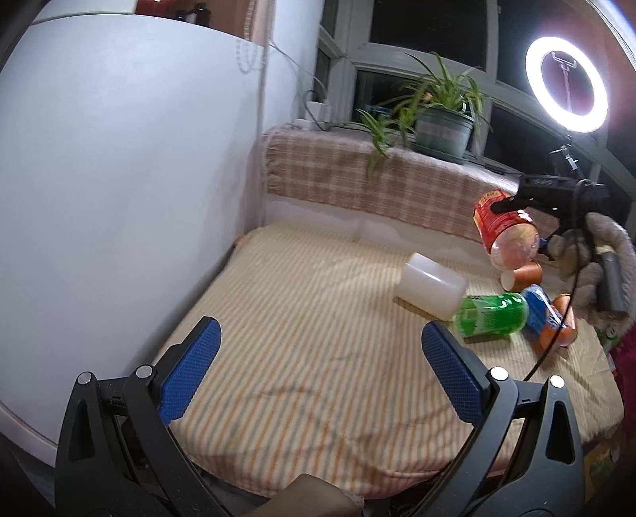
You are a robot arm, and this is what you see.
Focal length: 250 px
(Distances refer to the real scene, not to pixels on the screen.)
> I want to know how far the spot at x=520, y=167 is from the spot at x=275, y=346.
139cm
> Is the green cup @ x=493, y=314 less than 20cm away from where the picture was taken? Yes or no?
no
> Are the camera and the spot at x=316, y=83 more than 29cm apart? Yes or no?
yes
> Could you check if the checked ledge @ x=358, y=179 is closer to the camera than 70cm? Yes or no?
yes
> What's the depth to the white wall @ x=119, y=179?
20cm
> What depth would a depth sensor at the camera report for the spot at x=275, y=346?
27cm
